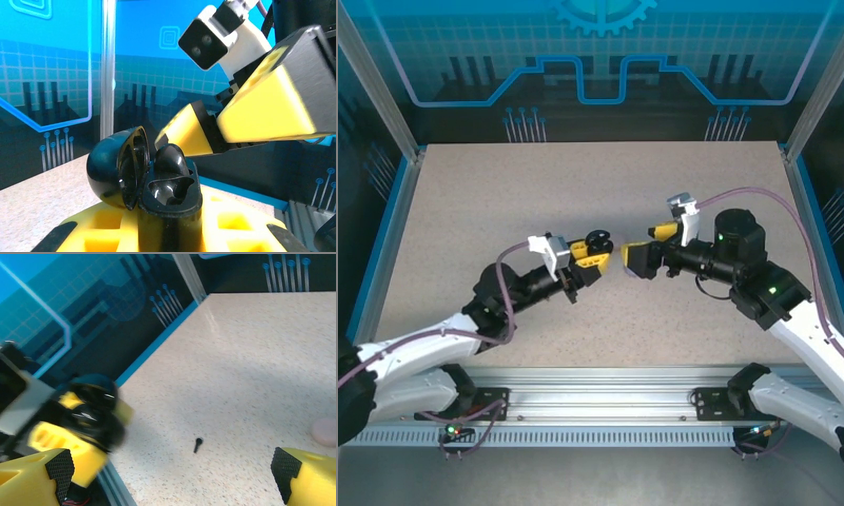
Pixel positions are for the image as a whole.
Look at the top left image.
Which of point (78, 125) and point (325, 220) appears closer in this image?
point (325, 220)

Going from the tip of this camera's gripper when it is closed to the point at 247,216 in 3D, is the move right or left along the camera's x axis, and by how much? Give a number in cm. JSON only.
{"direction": "right", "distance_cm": 2.5}

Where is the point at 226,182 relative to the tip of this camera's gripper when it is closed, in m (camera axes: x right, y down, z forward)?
(0.208, 0.168, 0.634)

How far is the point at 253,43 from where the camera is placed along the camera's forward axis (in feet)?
0.562

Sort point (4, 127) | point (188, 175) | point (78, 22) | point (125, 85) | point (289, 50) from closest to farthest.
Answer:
point (188, 175) < point (289, 50) < point (4, 127) < point (78, 22) < point (125, 85)

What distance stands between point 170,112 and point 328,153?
50.5 centimetres

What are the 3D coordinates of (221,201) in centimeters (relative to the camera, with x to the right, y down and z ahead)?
(2.1, 2.9, 7.9)

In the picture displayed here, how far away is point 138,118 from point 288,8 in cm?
69.7

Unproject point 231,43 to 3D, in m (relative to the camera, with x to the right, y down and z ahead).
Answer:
(0.054, -0.070, 0.172)

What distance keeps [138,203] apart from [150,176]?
0.013 meters

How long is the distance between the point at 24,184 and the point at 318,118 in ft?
2.396

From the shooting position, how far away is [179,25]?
68.8 cm

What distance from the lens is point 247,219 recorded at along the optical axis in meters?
0.067

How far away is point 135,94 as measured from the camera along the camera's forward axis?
0.819 m

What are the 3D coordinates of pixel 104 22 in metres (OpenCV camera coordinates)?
(-0.240, -0.391, 0.771)

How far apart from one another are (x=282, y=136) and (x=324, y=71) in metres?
0.043

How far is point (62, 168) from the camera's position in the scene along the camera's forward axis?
714mm

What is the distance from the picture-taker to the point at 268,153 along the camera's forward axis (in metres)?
0.646

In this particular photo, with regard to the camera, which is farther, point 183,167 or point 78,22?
point 78,22

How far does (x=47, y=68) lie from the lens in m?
0.629

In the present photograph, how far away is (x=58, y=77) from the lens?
2.187 ft

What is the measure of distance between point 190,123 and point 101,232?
6.08 inches

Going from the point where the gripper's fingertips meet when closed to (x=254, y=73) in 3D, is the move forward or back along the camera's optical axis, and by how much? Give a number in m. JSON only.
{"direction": "forward", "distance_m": 0.027}

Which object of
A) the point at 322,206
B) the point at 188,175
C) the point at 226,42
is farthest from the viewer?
the point at 322,206

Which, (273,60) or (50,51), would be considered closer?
(273,60)

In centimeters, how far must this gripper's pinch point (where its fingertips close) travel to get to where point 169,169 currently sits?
2.1

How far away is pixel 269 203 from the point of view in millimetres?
645
